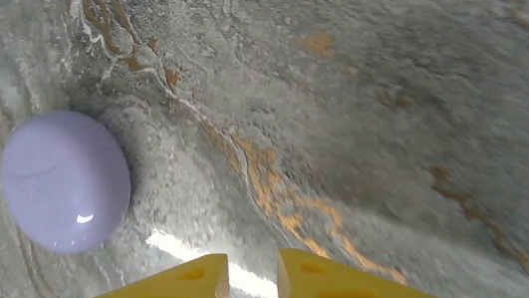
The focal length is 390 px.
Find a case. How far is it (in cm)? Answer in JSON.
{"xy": [66, 180], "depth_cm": 12.3}
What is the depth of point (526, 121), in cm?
9.0
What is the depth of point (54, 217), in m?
0.126
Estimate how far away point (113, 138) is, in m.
0.134
